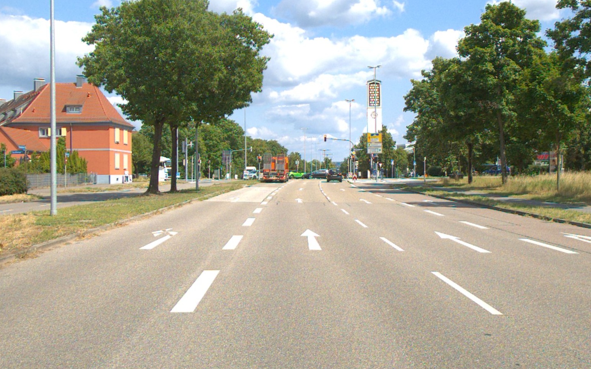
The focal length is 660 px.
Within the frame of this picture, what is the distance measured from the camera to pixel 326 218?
2177 cm

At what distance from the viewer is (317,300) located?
7.87m

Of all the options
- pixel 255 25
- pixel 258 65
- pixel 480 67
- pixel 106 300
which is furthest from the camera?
pixel 480 67

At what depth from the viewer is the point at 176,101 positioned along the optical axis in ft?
112

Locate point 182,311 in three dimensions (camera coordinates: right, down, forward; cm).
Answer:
(-123, 132, 726)

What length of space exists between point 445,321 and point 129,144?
7454 centimetres

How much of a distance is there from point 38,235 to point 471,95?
123 ft

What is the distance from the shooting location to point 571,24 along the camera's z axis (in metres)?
29.4

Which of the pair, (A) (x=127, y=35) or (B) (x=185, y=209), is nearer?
(B) (x=185, y=209)

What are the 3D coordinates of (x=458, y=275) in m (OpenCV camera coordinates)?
(2.48, 1.32, 10.07)

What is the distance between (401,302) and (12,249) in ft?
24.5

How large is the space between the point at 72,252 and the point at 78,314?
19.0 feet

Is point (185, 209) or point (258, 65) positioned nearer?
point (185, 209)

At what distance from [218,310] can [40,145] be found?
225ft

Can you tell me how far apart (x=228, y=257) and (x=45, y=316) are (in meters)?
5.05

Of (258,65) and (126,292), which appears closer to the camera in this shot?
(126,292)

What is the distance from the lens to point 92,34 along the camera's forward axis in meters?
38.7

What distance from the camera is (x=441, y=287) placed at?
894cm

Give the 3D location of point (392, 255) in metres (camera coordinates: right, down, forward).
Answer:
(1.81, 1.26, 12.41)

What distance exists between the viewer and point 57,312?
23.5 ft

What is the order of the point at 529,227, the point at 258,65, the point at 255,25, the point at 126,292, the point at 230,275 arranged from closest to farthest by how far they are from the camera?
the point at 126,292, the point at 230,275, the point at 529,227, the point at 255,25, the point at 258,65

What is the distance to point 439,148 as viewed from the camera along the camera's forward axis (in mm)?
71184

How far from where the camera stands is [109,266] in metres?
10.7
